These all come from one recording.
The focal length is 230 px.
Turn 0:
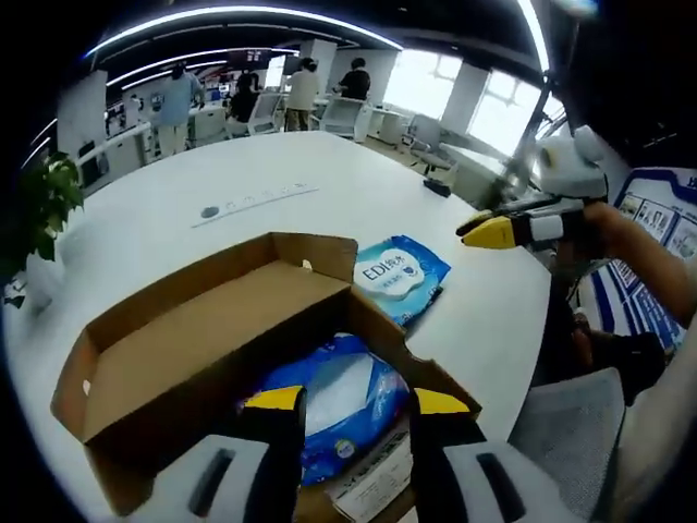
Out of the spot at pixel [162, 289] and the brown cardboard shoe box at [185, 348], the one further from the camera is the spot at pixel [162, 289].
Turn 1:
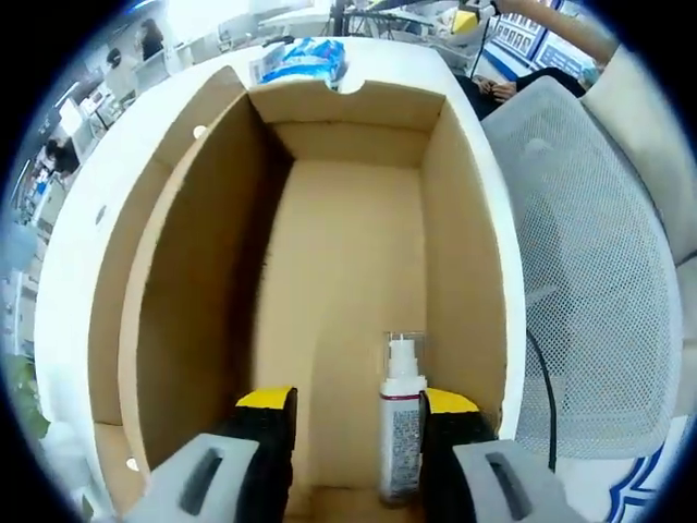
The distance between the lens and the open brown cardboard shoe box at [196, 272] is 11.1 centimetres.
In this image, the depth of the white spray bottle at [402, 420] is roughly 11.5 centimetres.
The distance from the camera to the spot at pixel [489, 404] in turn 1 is 7.5 centimetres.
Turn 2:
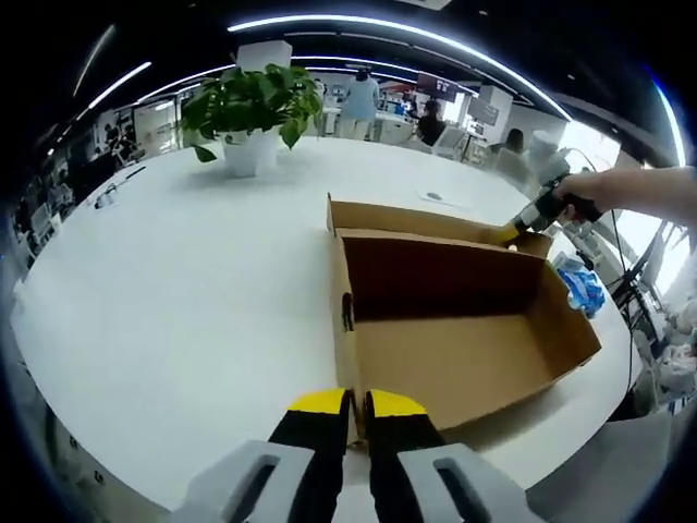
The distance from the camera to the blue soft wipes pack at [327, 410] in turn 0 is 15.1 centimetres.
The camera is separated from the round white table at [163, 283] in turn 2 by 22.7 centimetres.
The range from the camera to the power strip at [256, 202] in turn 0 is 40.7 centimetres.
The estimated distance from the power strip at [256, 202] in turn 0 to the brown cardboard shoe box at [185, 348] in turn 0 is 35.2 centimetres.
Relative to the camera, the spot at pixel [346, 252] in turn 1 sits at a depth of 17.1 centimetres.
